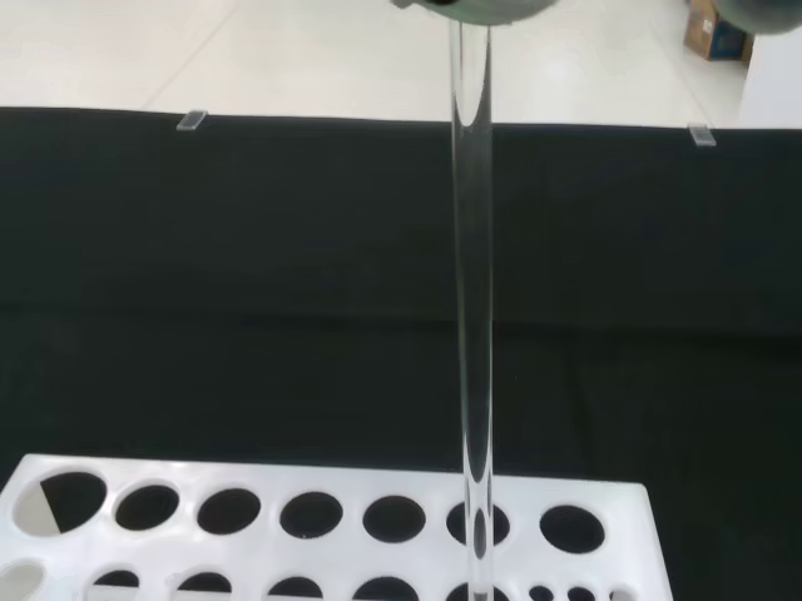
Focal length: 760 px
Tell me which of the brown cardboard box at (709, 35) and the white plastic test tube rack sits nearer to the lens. The white plastic test tube rack is closer to the camera.
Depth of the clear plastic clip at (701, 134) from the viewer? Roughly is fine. 746 millimetres.
